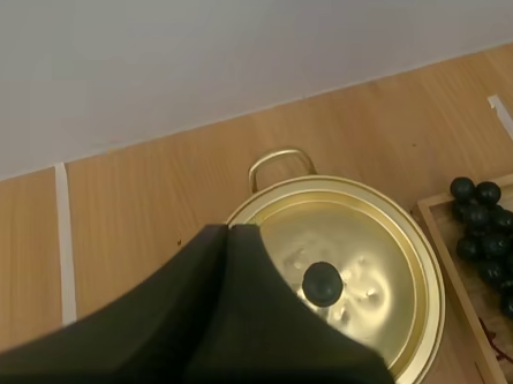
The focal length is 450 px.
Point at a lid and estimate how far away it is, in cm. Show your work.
Pixel: (366, 257)
Endpoints: (276, 183), (441, 337)
Size in the image = √((441 − 276)² + (337 − 183)²) = 226 px
Actual size ≈ 15.8 cm
Distance from the camera = focal length × actual size ÷ size in the image = 450 × 15.8 ÷ 226 = 31.5 cm
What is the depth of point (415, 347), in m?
0.295
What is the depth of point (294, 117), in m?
0.472
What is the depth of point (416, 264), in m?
0.322
